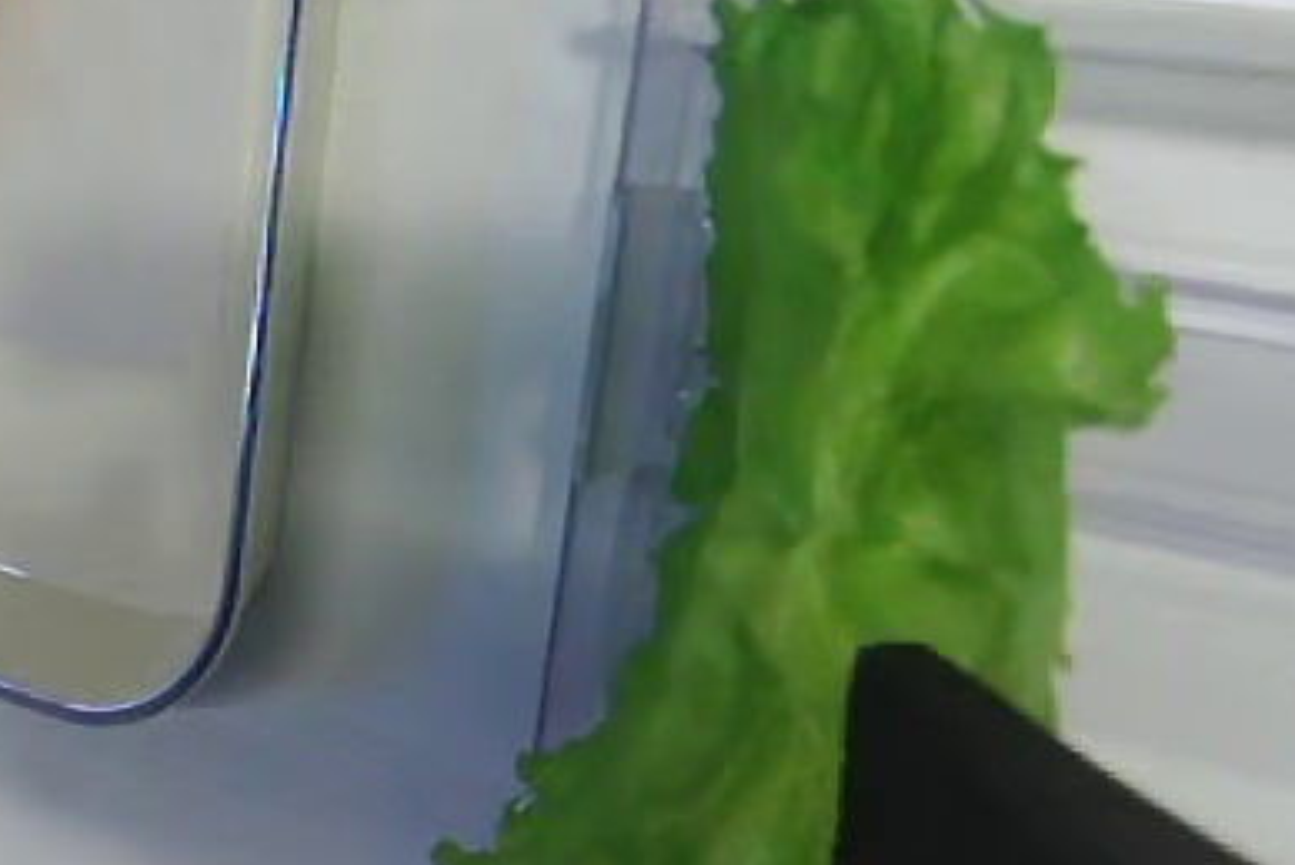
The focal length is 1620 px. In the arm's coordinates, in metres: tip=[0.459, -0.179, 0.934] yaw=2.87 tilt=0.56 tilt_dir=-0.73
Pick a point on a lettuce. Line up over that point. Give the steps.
Lettuce: at (886, 509)
Where the gripper would land: (821, 472)
Error right in the image ≈ 0.025 m
Error up in the image ≈ 0.012 m, after correcting for the viewing angle (in raw pixels, the point is below the landing spot)
Image right, in the arm's axes = (cos(yaw), sin(yaw)) = (cos(2.87), sin(2.87)) = (-0.963, 0.268)
Image up, in the arm's axes = (-sin(yaw), cos(yaw)) = (-0.268, -0.963)
Move = error right * image right + error up * image up = 0.025 * (-0.963, 0.268) + 0.012 * (-0.268, -0.963) = (-0.027, -0.005) m
Goal = tip + move = (0.459, -0.179) + (-0.027, -0.005) = (0.432, -0.184) m
Distance to move = sqrt((-0.027)^2 + (-0.005)^2) = 0.027 m
Lined up to begin with (within 0.02 m)? 0.027 >= 0.02, so no
